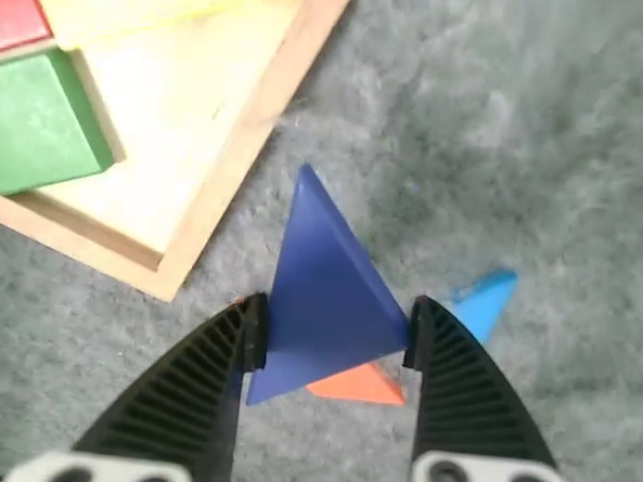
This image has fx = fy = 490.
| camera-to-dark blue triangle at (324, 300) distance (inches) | 4.4 |
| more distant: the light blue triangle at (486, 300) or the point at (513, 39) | light blue triangle at (486, 300) |
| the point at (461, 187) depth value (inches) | 6.1 |
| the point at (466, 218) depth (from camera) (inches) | 6.3 |
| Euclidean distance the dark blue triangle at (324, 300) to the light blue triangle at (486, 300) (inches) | 3.1 |
